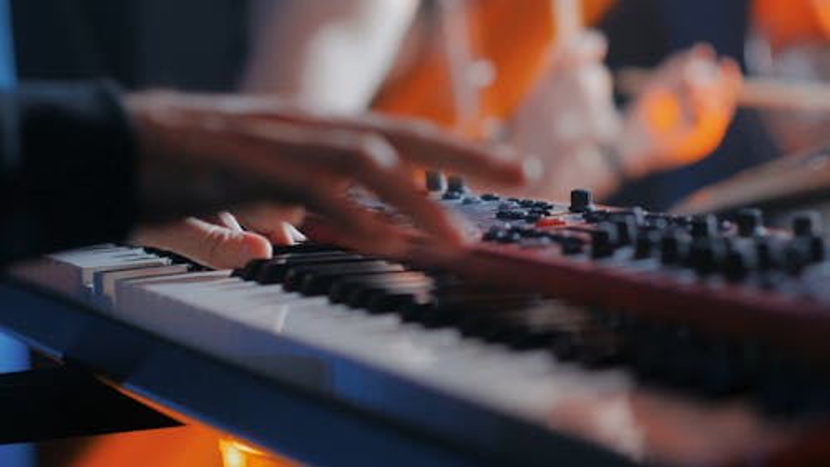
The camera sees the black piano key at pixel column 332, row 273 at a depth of 102.6 cm.
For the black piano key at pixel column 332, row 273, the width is 0.8 cm.
